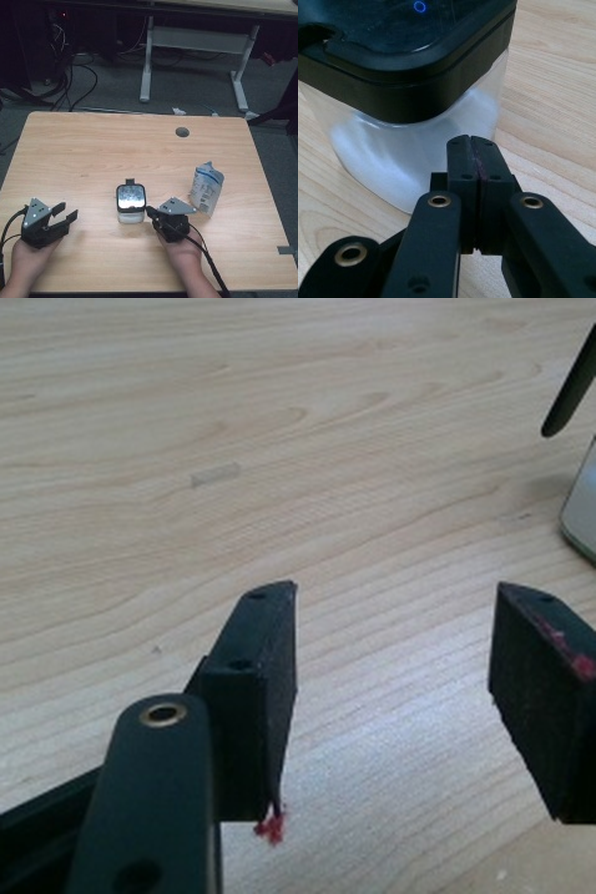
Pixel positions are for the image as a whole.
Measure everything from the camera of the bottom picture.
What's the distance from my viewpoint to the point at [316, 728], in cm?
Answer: 14.6
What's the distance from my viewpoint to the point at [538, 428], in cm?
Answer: 26.9
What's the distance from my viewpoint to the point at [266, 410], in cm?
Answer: 26.8
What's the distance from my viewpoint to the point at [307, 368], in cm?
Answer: 30.3
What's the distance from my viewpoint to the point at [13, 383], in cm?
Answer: 27.5
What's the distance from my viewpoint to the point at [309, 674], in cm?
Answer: 15.9
